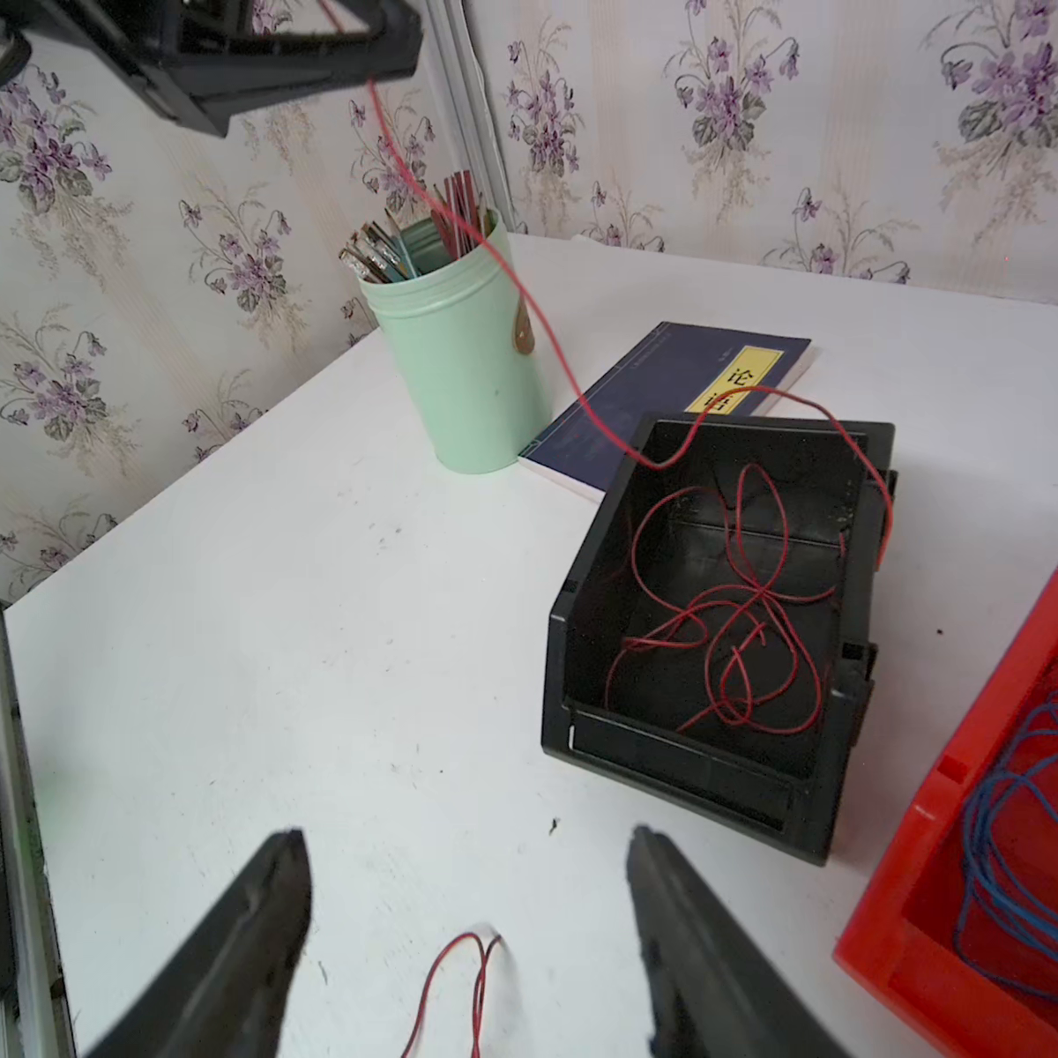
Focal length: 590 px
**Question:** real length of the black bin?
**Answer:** approximately 7 inches

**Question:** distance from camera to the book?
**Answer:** approximately 19 inches

